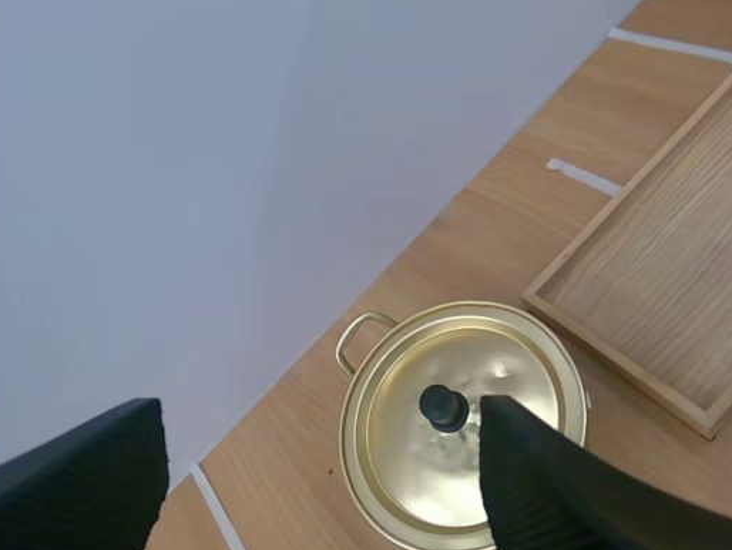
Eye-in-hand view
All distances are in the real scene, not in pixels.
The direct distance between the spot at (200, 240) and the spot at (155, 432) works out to 329 millimetres.
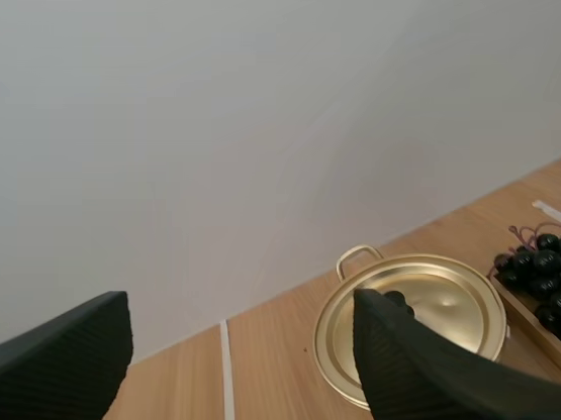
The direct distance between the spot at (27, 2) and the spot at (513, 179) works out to 612 millimetres.
